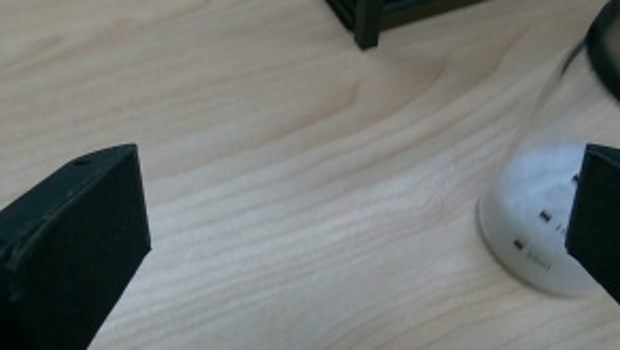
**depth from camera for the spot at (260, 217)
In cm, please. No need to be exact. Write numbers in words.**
Sixteen centimetres

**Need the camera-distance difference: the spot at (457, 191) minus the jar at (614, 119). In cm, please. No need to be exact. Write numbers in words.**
Eight centimetres

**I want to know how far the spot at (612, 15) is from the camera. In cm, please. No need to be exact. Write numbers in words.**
Nine centimetres

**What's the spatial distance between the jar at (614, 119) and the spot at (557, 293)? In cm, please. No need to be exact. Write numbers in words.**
Eight centimetres

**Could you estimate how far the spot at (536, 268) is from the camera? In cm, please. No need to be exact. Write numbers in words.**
Fourteen centimetres

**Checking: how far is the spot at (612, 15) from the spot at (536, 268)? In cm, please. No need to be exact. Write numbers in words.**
Eight centimetres

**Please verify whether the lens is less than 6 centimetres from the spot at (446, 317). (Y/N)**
N

